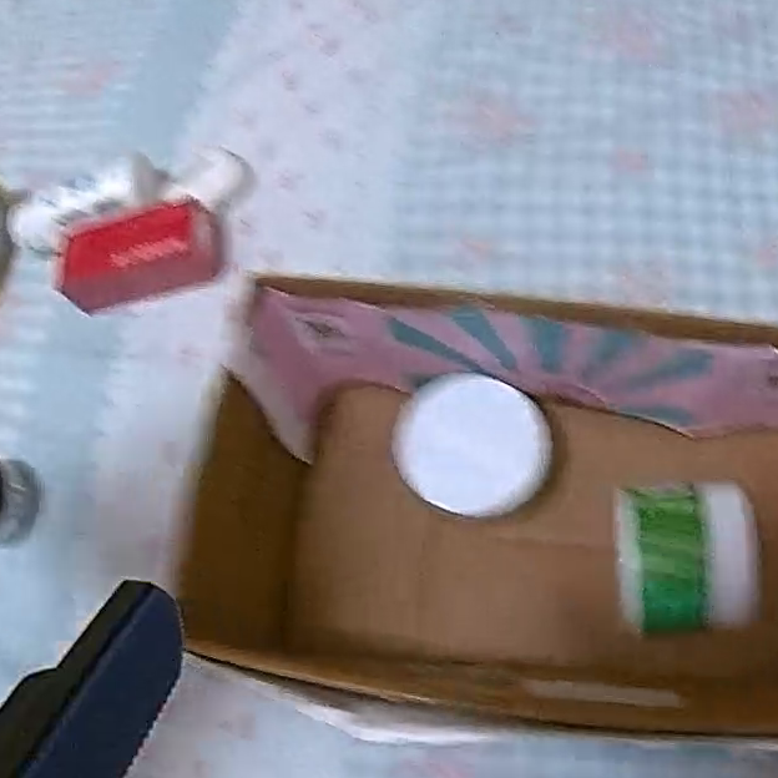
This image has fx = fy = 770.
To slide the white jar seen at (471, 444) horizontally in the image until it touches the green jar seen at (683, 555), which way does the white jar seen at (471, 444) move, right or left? right
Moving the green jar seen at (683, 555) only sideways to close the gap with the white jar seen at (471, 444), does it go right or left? left
